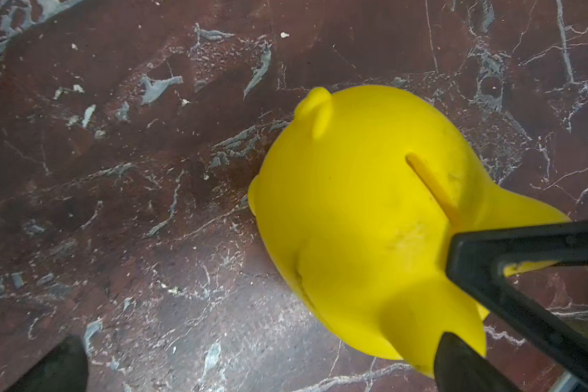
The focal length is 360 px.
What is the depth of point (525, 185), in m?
0.268
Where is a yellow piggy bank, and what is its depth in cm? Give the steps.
Location: (371, 183)
Opposite edges: (328, 328), (455, 128)
Size in pixels = √((455 - 328)² + (328 - 128)²) = 237 px
True size ≈ 8.8 cm
Distance from the camera = focal length × true size / size in pixels = 360 × 8.8 / 237 = 13.4 cm
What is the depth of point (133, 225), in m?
0.190
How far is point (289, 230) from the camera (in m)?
0.138
